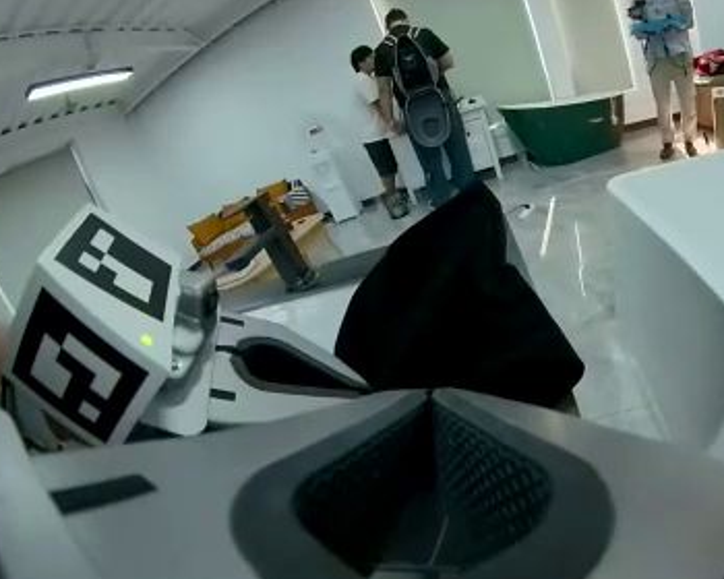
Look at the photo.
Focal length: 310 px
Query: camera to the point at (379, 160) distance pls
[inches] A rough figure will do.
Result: 121 in.
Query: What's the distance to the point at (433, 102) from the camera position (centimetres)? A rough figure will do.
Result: 220 cm.
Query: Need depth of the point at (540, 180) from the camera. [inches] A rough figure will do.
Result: 93 in.
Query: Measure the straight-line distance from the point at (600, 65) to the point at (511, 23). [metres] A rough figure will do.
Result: 1.12 m.
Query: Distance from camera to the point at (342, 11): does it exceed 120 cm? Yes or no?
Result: Yes.
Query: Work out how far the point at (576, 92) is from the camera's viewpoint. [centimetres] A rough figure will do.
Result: 244 cm.
